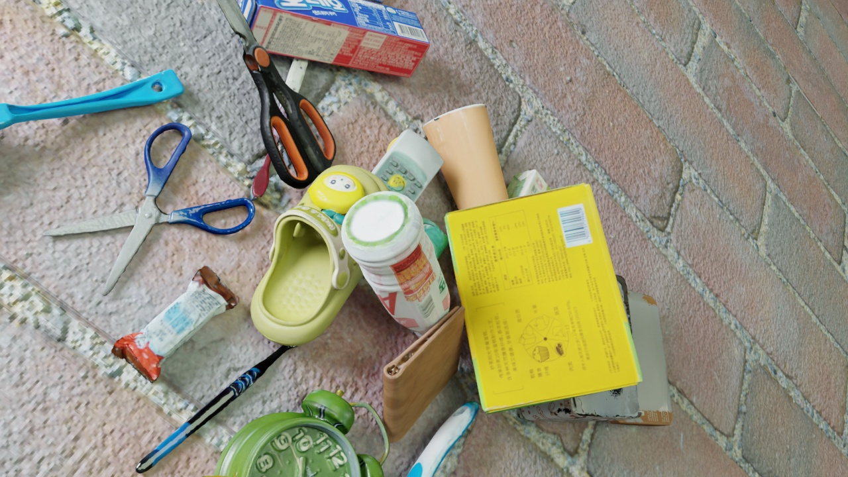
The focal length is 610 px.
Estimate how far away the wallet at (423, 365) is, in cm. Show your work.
Opposite edges: (464, 315), (383, 416)
Physical size parallel to the image plane ≈ 12.5 cm
Size in the image = sqrt((464 - 383)^2 + (416 - 315)^2) = 129 px
Depth = focal length * physical size / size in the image = 610 * 12.5 / 129 = 59.1 cm
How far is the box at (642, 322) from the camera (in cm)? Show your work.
Opposite edges: (517, 410), (671, 409)
Physical size parallel to the image plane ≈ 19.3 cm
Size in the image = sqrt((671 - 517)^2 + (410 - 409)^2) = 154 px
Depth = focal length * physical size / size in the image = 610 * 19.3 / 154 = 76.4 cm
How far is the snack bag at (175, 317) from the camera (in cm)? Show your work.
Opposite edges: (130, 364), (220, 280)
Physical size parallel to the image plane ≈ 10.1 cm
Size in the image = sqrt((220 - 130)^2 + (364 - 280)^2) = 123 px
Depth = focal length * physical size / size in the image = 610 * 10.1 / 123 = 50.1 cm
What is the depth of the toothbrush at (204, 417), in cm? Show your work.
Opposite edges: (137, 472), (287, 345)
Physical size parallel to the image plane ≈ 16.7 cm
Size in the image = sqrt((287 - 137)^2 + (472 - 345)^2) = 197 px
Depth = focal length * physical size / size in the image = 610 * 16.7 / 197 = 51.7 cm
